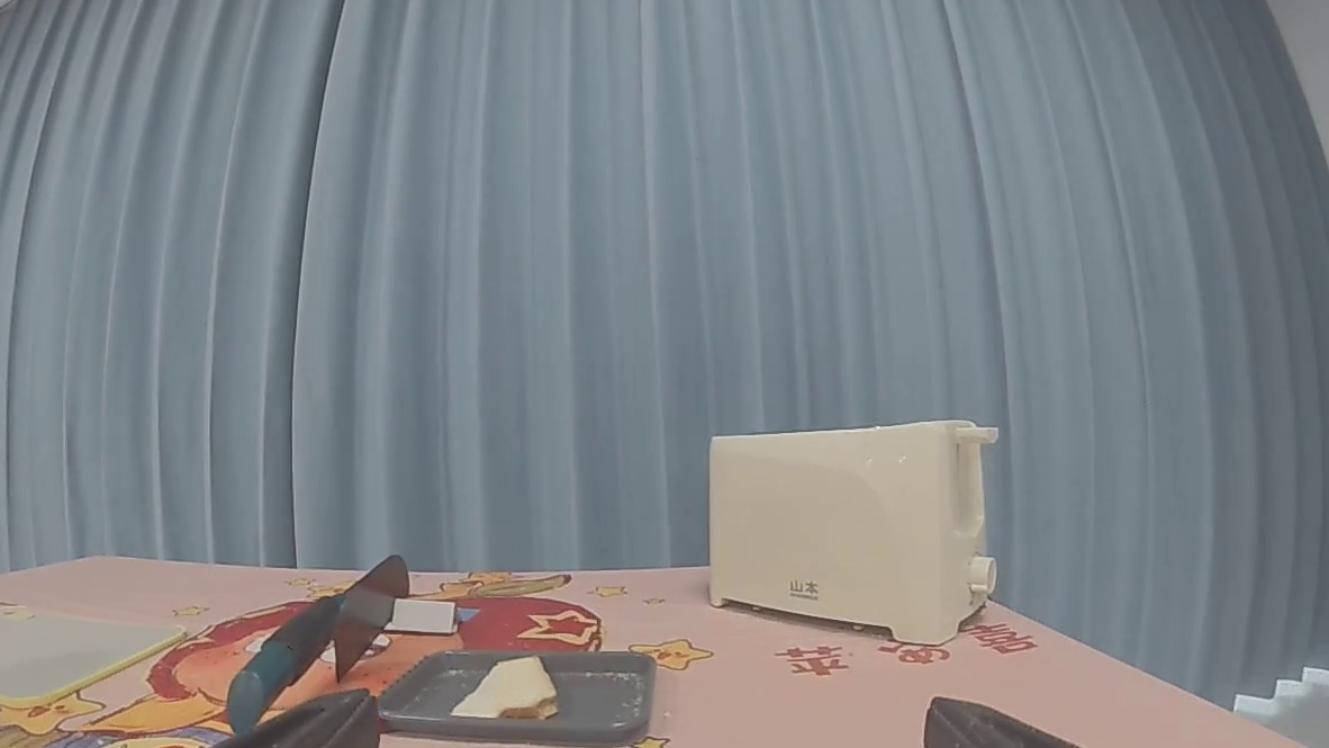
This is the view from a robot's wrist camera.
- Looking at the toaster at 862,528, how wide is it (centimeters)?
- 14.8 cm
- Could you estimate how far the toaster at 862,528 is from the camera (centimeters)?
- 41.9 cm
- please estimate depth for the knife at 353,618
Use centimeters.
- 36.4 cm
